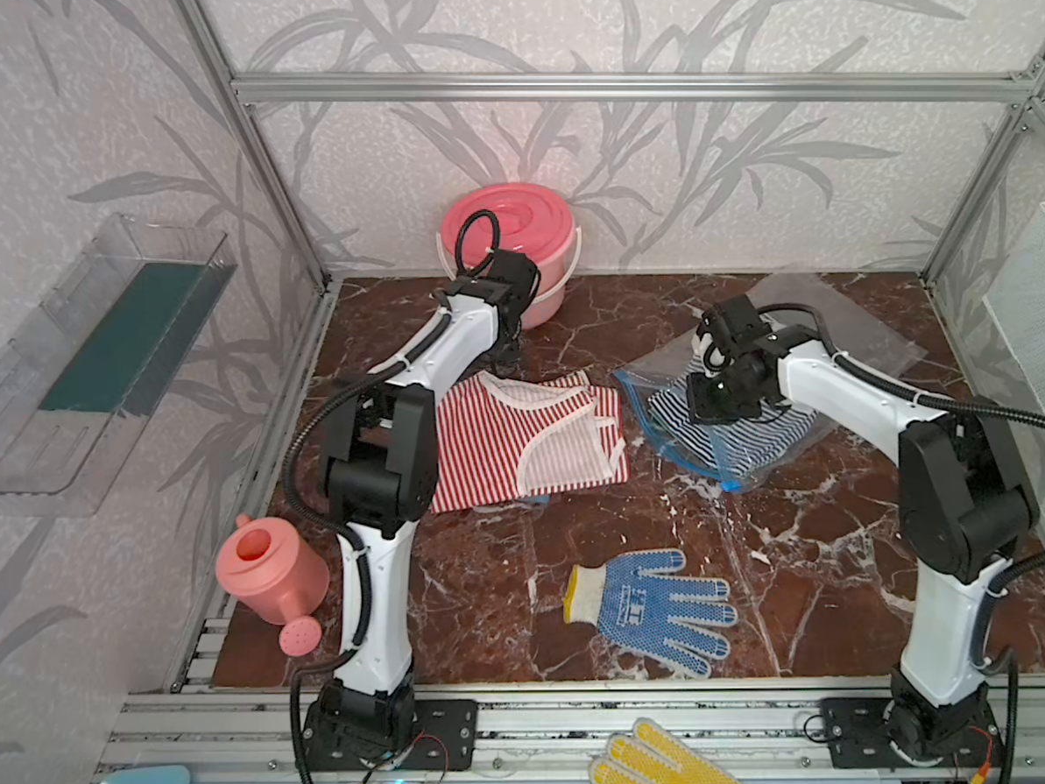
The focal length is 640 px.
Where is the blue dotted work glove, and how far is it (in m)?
(637, 601), 0.846 m
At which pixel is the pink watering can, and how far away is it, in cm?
(265, 564), 76.5 cm
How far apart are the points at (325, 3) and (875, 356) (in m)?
1.01
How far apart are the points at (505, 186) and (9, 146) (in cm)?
64.4
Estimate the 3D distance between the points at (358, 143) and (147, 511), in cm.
61.2
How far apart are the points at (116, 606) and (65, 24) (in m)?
0.66
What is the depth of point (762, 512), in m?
0.93
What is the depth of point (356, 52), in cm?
93.9
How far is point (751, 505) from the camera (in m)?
0.94
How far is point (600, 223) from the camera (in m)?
1.19
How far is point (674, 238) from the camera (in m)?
1.22
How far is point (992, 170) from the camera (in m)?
1.06
